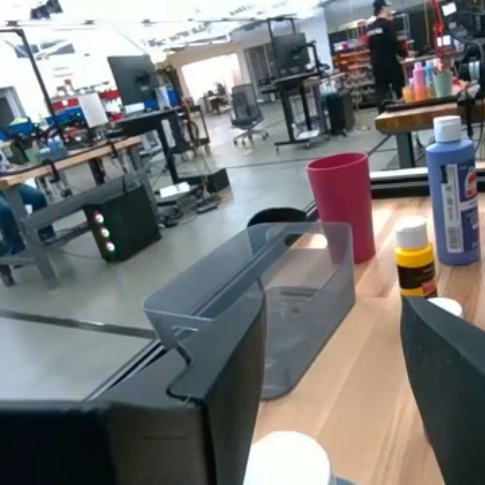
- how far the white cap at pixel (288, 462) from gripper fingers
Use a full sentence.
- The straight-line distance between the gripper tips and the white cap at pixel (288, 462) is 2.5 in.
